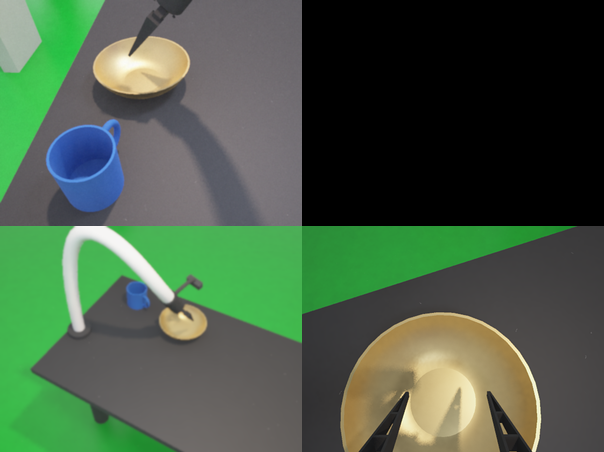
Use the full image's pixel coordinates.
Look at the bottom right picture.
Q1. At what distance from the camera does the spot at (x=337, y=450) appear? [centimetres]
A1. 20.0 cm

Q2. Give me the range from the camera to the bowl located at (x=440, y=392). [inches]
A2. 8.3 in

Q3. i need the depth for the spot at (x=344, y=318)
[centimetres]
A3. 23.9 cm

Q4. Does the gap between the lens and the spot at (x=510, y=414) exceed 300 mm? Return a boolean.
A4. False

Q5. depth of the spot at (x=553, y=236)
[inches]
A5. 10.5 in

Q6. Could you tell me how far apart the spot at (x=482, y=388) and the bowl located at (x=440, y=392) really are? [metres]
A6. 0.048 m

